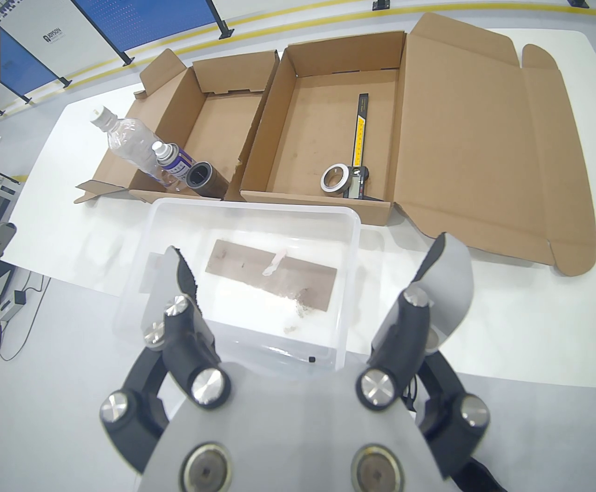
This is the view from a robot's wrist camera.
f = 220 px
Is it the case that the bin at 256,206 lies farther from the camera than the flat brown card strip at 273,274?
No
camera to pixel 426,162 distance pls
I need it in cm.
27.3 cm
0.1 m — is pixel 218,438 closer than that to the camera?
Yes
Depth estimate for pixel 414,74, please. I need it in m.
0.310 m
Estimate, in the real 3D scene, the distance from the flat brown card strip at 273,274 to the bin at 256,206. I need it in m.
0.111 m
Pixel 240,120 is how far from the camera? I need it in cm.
46.5 cm
